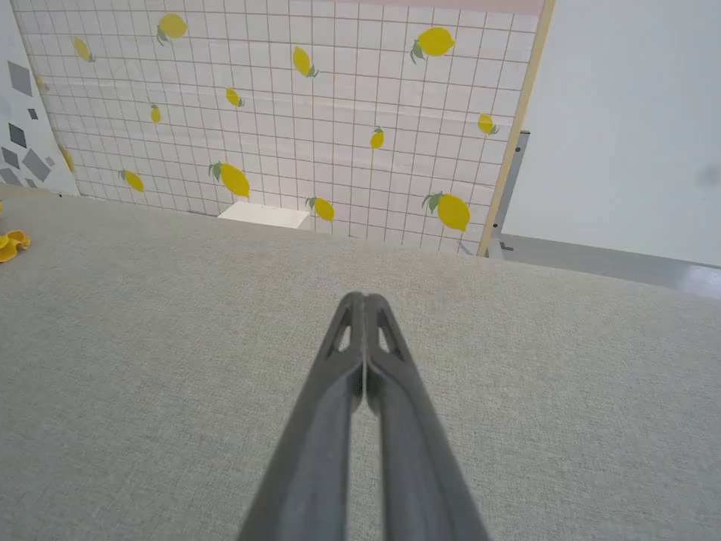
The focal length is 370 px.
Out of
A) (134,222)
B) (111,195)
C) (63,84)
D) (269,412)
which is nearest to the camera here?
(269,412)

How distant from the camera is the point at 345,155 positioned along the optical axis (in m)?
0.885

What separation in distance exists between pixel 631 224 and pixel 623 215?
0.036 metres

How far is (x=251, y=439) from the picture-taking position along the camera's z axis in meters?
0.224

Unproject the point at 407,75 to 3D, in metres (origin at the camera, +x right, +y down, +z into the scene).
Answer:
(0.098, -0.403, 0.764)

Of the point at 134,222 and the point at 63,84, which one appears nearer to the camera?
the point at 134,222

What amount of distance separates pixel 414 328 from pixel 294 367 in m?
0.106

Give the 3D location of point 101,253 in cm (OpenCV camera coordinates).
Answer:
(-27.9, -1.8, 38.8)

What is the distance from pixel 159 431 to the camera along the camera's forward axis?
0.737 feet

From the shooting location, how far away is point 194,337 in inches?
11.35

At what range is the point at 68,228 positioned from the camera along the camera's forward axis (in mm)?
436

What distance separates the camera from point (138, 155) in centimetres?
101.6

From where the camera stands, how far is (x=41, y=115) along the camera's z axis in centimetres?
100.3

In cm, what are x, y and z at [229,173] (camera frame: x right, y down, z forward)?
(-35.0, -26.0, 98.1)

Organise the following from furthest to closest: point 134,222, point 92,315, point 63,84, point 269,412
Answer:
point 63,84 → point 134,222 → point 92,315 → point 269,412

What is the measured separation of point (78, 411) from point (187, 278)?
0.491ft

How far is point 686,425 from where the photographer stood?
0.259m

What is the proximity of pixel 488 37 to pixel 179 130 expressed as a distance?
2.490ft

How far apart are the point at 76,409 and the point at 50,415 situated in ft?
0.050

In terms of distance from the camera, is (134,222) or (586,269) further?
(586,269)

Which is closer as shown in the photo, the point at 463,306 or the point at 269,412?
the point at 269,412

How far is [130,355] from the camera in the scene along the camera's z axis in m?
0.271

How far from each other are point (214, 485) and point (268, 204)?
0.876 meters
